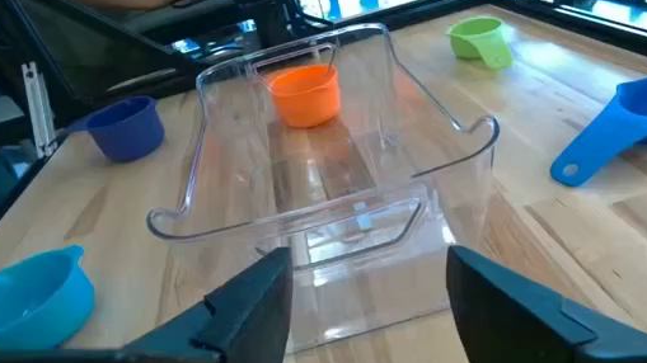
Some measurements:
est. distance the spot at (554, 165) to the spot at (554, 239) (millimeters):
74
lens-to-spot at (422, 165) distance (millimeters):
362
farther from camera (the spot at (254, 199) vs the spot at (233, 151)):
spot at (233, 151)
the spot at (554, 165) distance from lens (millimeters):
307
